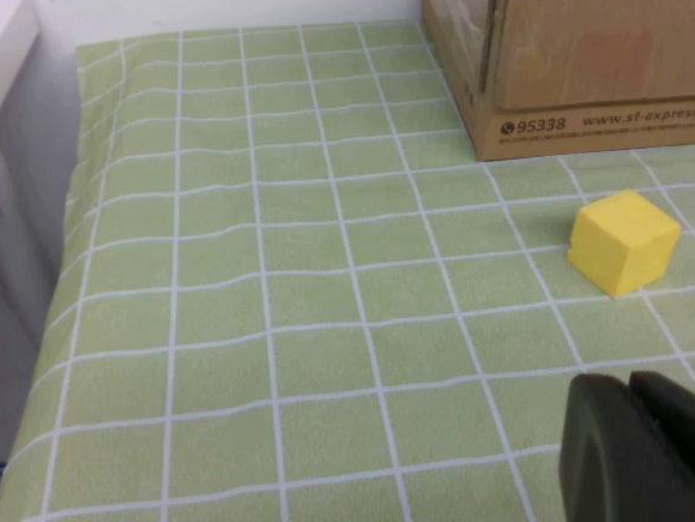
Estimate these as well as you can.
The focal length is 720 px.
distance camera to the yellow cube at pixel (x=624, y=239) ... 36 cm.
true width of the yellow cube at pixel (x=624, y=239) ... 6 cm.
